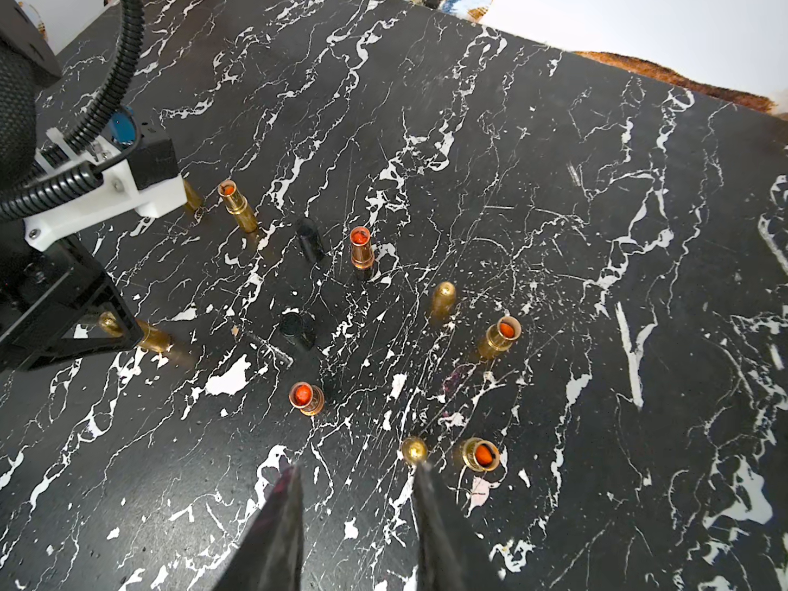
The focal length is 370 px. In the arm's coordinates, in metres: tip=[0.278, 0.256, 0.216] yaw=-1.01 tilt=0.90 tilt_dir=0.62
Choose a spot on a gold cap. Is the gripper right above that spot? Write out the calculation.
Gold cap: pixel (414, 449)
Going straight down, the gripper lands at: (380, 465)
Error right in the image ≈ 0.024 m
Error up in the image ≈ 0.011 m
Image right, in the arm's axes = (cos(yaw), sin(yaw)) = (cos(-1.01), sin(-1.01)) = (0.532, -0.847)
Image up, in the arm's axes = (-sin(yaw), cos(yaw)) = (0.847, 0.532)
Move = error right × image right + error up × image up = 0.024 × (0.532, -0.847) + 0.011 × (0.847, 0.532) = (0.022, -0.014) m
Target = tip + move = (0.278, 0.256) + (0.022, -0.014) = (0.300, 0.242) m
Distance to move = √(0.022² + (-0.014)²) = 0.026 m
Lined up (within 0.02 m)? 0.026 ≥ 0.02, so no
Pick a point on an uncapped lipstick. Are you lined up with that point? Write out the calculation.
Uncapped lipstick: pixel (480, 455)
Going straight down, the gripper lands at: (380, 465)
Error right in the image ≈ 0.064 m
Error up in the image ≈ 0.007 m
Image right, in the arm's axes = (cos(yaw), sin(yaw)) = (cos(-1.01), sin(-1.01)) = (0.532, -0.847)
Image up, in the arm's axes = (-sin(yaw), cos(yaw)) = (0.847, 0.532)
Move = error right × image right + error up × image up = 0.064 × (0.532, -0.847) + 0.007 × (0.847, 0.532) = (0.040, -0.050) m
Target = tip + move = (0.278, 0.256) + (0.040, -0.050) = (0.318, 0.206) m
Distance to move = √(0.040² + (-0.050)²) = 0.064 m
Lined up (within 0.02 m)? 0.064 ≥ 0.02, so no
